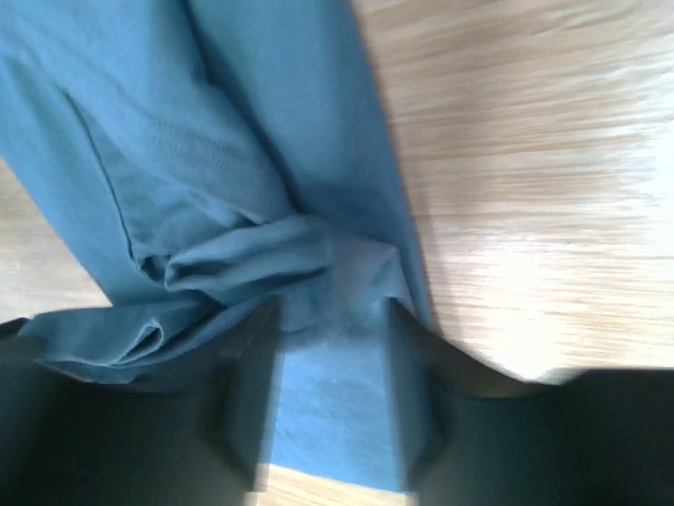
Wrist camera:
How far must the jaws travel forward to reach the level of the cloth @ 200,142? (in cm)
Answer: The fingertips would draw level with the cloth @ 200,142 after a forward move of 5.4cm.
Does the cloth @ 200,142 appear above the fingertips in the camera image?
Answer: Yes.
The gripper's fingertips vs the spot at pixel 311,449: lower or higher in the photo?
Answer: The gripper's fingertips are higher in the photo.
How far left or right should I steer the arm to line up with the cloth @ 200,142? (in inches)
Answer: The sideways correction needed to align the end effector with the cloth @ 200,142 is 2.0in left.
